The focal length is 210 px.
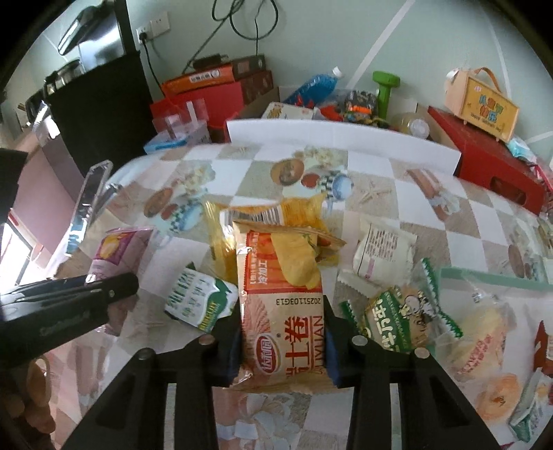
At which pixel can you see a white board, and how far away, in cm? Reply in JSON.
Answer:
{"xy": [341, 138], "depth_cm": 29.1}

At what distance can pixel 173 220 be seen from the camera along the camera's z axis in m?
0.228

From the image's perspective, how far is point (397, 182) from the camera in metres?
0.229

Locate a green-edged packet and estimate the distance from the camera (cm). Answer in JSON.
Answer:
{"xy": [397, 318], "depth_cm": 11.1}

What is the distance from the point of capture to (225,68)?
1.119ft

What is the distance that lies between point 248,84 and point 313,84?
16.1cm

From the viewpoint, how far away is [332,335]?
0.082 m

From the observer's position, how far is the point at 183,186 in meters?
0.260

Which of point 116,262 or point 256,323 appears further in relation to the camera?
point 116,262

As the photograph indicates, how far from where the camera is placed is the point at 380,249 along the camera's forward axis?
16.5cm

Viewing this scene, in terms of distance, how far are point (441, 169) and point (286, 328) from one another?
356mm

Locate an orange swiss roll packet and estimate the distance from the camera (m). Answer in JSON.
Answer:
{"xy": [280, 311], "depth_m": 0.091}

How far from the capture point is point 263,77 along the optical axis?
17.50 inches

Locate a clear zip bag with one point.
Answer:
(484,328)

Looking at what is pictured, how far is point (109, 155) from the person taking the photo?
380 mm

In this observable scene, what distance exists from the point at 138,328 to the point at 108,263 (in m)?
0.068

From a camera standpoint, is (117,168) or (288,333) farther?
(117,168)

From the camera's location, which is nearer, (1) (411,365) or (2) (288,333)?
(1) (411,365)

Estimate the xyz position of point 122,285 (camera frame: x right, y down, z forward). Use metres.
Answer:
(-0.120, 0.031, 0.127)

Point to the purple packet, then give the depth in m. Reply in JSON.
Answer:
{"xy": [117, 252], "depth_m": 0.138}

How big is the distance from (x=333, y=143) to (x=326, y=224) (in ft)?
0.563

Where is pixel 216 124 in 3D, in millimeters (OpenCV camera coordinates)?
(-154, -290, 442)
